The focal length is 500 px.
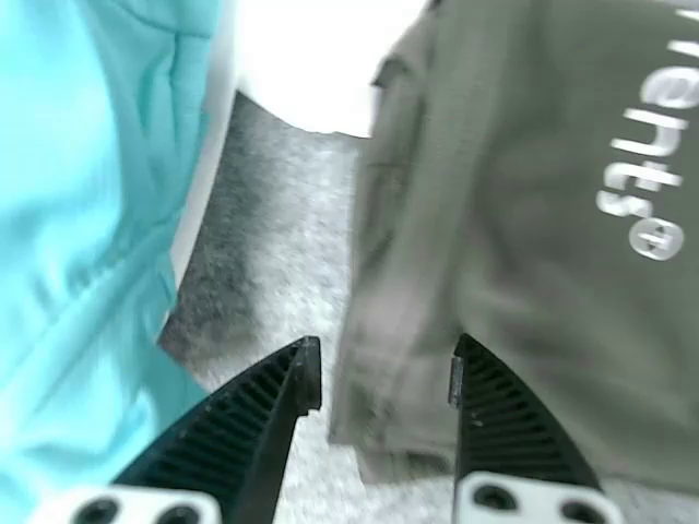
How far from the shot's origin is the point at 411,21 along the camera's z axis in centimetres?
12.5

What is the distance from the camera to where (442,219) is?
139mm

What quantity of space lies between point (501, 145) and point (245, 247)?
79mm

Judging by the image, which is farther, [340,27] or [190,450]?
[340,27]

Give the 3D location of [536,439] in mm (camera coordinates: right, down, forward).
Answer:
(34, 31, 86)

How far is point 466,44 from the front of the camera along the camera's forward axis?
0.12 metres

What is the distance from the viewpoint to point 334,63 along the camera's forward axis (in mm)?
129

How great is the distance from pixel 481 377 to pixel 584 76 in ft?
0.27

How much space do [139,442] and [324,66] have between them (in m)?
0.12

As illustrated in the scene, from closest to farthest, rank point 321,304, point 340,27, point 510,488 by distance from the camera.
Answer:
point 510,488 → point 340,27 → point 321,304

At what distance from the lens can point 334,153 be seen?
0.14 meters

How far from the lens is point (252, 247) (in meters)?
0.15

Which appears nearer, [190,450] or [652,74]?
[190,450]

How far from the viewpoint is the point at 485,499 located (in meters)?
0.07

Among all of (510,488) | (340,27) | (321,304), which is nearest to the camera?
(510,488)

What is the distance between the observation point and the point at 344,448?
182 millimetres

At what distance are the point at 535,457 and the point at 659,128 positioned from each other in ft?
0.32

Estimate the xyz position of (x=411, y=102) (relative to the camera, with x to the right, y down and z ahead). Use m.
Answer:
(0.020, -0.041, 0.133)

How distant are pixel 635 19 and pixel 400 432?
0.14m

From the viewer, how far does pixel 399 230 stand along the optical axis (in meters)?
0.15

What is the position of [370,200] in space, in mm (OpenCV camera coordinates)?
(10, -17, 145)

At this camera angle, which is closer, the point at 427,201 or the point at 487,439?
the point at 487,439
